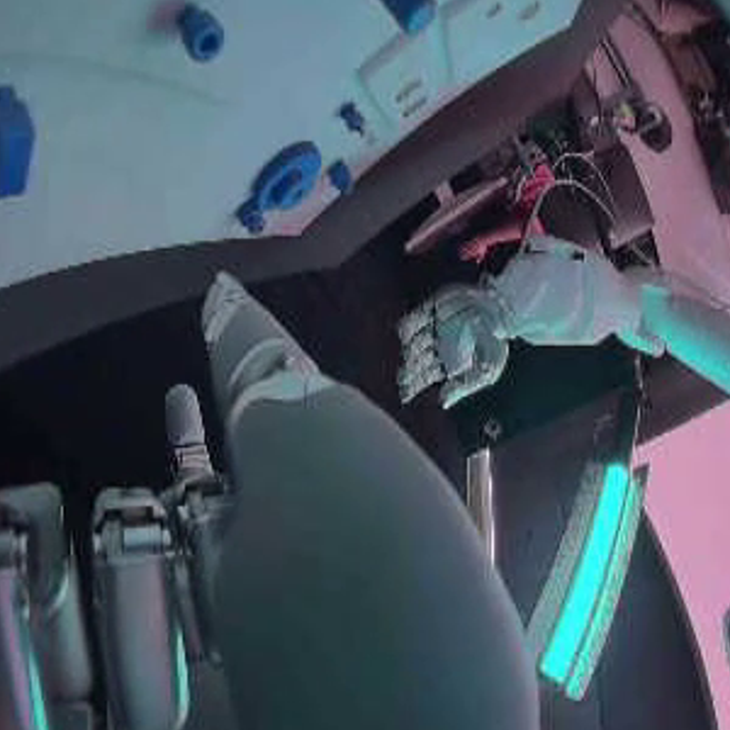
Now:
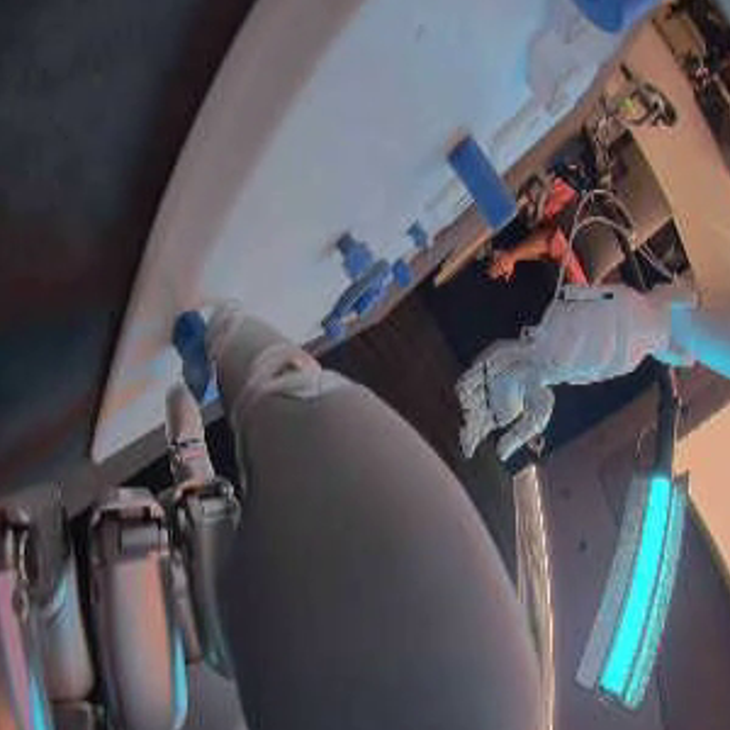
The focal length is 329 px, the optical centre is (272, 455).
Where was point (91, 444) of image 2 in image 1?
out of view
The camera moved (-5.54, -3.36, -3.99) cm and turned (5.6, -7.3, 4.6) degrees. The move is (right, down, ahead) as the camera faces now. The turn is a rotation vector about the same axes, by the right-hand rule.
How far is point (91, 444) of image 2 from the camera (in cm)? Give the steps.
Same point in image 1: out of view, so can't triangulate
Estimated depth ~ 15.5 cm
